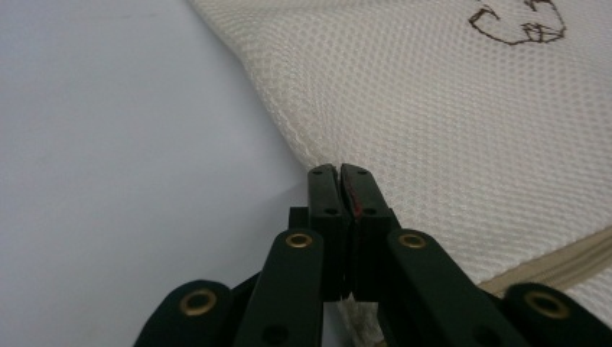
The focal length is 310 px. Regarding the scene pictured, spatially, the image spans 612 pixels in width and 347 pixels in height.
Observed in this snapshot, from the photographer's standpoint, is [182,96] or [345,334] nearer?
[345,334]

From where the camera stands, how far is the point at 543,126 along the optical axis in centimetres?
15.3

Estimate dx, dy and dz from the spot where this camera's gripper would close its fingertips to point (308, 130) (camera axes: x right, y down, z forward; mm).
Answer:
(-9, -24, 7)

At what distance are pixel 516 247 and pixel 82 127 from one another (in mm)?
177

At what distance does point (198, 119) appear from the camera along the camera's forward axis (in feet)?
0.460

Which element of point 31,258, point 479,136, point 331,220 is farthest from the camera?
point 479,136

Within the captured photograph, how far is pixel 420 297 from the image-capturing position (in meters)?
0.055

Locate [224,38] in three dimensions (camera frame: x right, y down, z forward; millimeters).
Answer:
(-42, -69, 160)

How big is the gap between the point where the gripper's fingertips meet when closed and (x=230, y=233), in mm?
40

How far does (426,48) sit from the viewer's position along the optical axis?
0.550ft

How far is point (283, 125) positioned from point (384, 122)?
0.157 ft

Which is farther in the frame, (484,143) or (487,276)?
(484,143)

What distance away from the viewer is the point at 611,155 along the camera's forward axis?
14.0 cm

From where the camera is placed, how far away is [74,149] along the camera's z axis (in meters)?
0.131

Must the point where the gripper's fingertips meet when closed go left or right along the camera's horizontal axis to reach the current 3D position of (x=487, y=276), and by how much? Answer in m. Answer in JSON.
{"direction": "right", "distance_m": 0.047}

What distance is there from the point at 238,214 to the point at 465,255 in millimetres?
80

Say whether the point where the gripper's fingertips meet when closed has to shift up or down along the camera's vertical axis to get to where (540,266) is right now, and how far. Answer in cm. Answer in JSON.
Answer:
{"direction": "down", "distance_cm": 2.3}

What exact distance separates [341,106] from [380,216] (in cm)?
7.4

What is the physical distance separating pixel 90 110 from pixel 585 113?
0.238 meters

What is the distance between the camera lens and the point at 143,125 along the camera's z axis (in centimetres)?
13.7

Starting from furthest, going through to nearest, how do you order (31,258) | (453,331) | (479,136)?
(479,136) > (31,258) > (453,331)

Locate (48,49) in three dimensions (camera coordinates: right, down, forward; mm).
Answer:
(-133, -64, 160)

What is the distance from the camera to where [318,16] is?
6.26 inches

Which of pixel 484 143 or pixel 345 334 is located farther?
pixel 484 143

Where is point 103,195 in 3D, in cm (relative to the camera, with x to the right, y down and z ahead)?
(-7.9, 0.9, 12.1)

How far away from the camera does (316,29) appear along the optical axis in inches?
6.02

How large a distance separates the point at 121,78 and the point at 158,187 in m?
0.066
